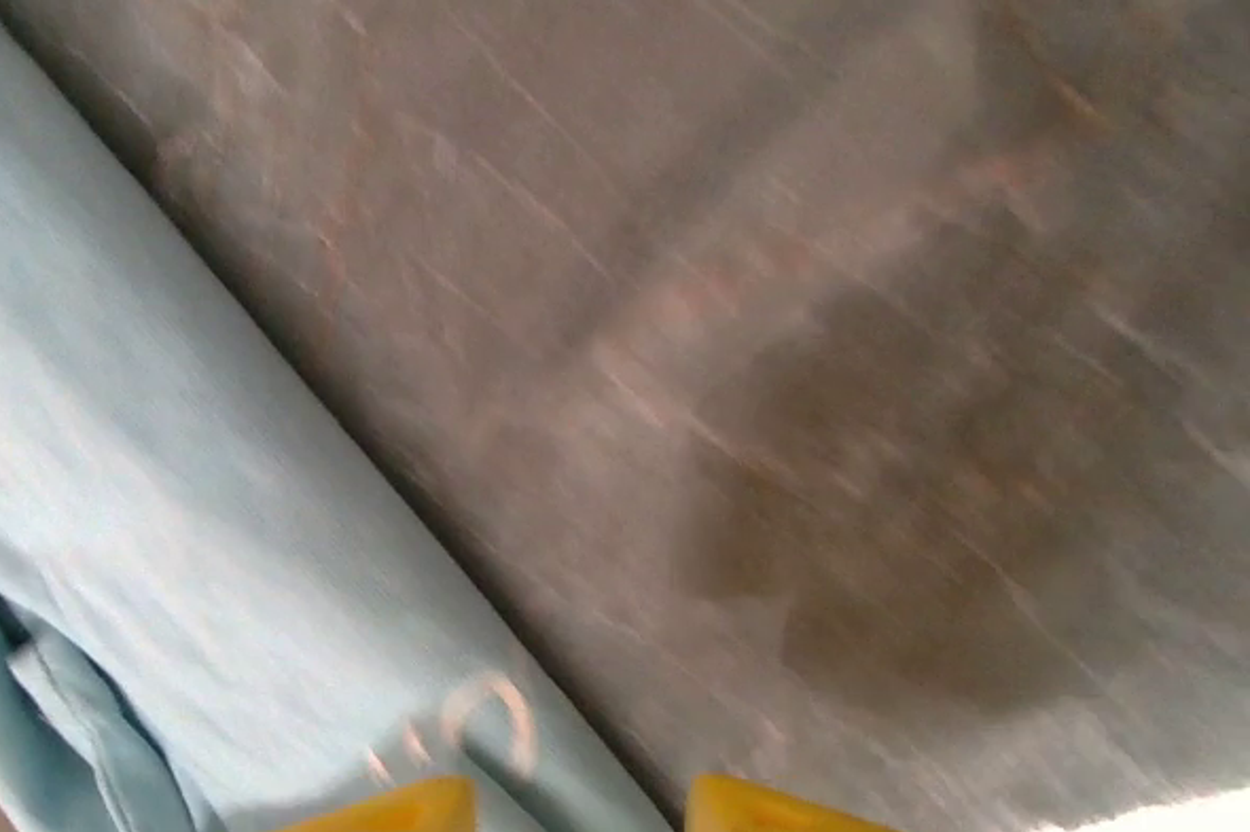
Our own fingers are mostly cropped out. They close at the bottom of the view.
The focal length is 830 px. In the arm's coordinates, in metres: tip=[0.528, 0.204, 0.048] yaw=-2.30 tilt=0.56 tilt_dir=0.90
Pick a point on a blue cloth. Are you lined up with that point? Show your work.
Blue cloth: pixel (113, 456)
Going straight down, the gripper lands at: (672, 700)
Error right in the picture ≈ -0.081 m
Error up in the picture ≈ 0.024 m
Picture right, in the arm's axes = (cos(yaw), sin(yaw)) = (cos(-2.30), sin(-2.30)) = (-0.666, -0.746)
Picture up, in the arm's axes = (-sin(yaw), cos(yaw)) = (0.746, -0.666)
Move = error right × picture right + error up × picture up = -0.081 × (-0.666, -0.746) + 0.024 × (0.746, -0.666) = (0.072, 0.044) m
Goal = tip + move = (0.528, 0.204) + (0.072, 0.044) = (0.600, 0.248) m
Distance to move = √(0.072² + 0.044²) = 0.084 m
Lined up (within 0.02 m)? 0.084 ≥ 0.02, so no
